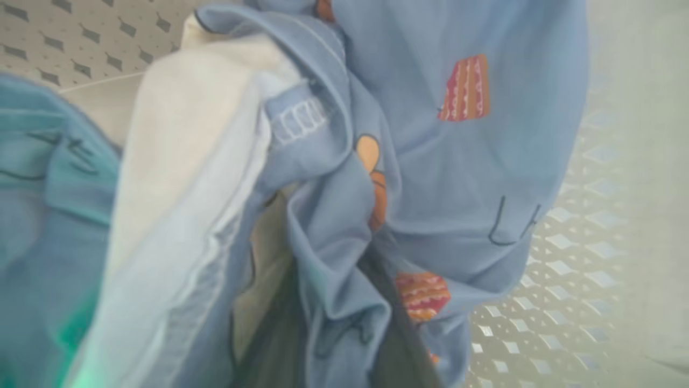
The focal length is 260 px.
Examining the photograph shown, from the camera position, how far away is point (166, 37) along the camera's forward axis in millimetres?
102

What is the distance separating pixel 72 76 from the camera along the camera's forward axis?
0.328 ft

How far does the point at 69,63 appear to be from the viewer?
9.4 cm

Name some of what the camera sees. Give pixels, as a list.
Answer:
- clothes (457,178)

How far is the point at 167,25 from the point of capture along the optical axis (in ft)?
0.32
